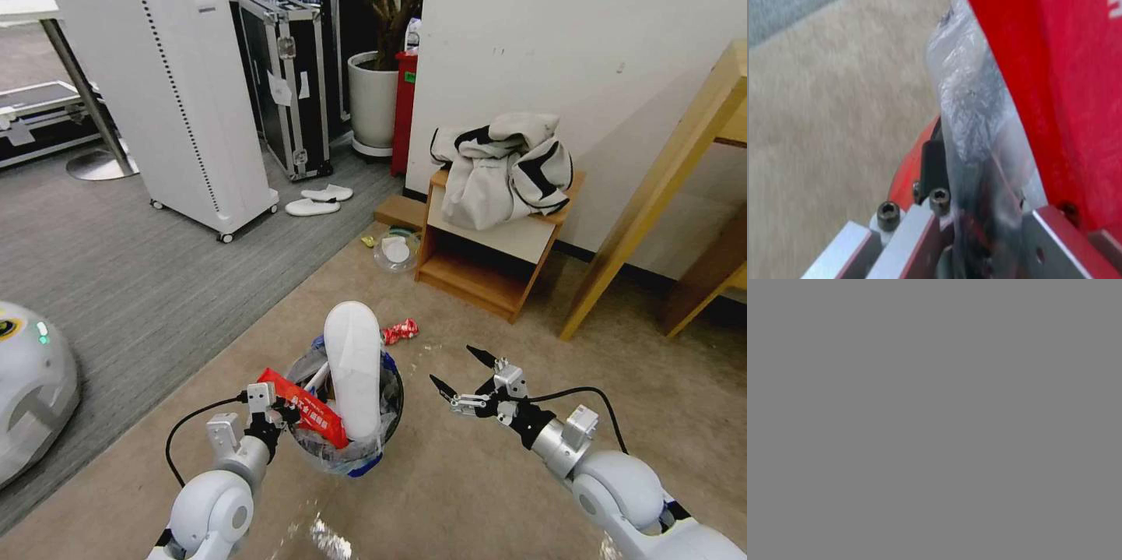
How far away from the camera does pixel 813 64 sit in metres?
0.512

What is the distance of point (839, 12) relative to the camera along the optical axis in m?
0.604

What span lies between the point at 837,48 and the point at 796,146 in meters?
0.199

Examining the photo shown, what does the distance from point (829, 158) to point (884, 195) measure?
0.343 feet

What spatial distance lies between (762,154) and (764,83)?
116 mm

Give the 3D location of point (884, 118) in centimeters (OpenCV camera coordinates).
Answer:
(-10.1, -3.1, 51.2)

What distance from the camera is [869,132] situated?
19.19 inches

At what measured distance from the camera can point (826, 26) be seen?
56.9 centimetres

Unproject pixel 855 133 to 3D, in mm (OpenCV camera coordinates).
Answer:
(-149, -8, 476)

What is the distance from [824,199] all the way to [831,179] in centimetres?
2.8

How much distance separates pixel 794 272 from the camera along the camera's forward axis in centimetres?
35.0

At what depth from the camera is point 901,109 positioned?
536 millimetres

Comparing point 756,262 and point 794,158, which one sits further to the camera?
point 794,158

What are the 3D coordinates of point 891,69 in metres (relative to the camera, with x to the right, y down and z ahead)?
(-0.099, -0.119, 0.574)

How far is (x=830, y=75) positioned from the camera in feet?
1.680

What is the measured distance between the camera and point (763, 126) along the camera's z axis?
1.392 ft

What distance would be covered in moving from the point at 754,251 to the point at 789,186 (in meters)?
0.082

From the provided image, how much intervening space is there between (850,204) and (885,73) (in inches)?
9.47

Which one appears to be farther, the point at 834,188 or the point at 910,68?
the point at 910,68

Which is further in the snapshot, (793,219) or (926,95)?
(926,95)

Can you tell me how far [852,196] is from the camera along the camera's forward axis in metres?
0.427

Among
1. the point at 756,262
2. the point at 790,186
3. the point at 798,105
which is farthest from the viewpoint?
the point at 798,105

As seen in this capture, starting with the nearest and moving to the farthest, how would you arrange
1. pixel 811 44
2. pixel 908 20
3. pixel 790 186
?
pixel 790 186 → pixel 811 44 → pixel 908 20
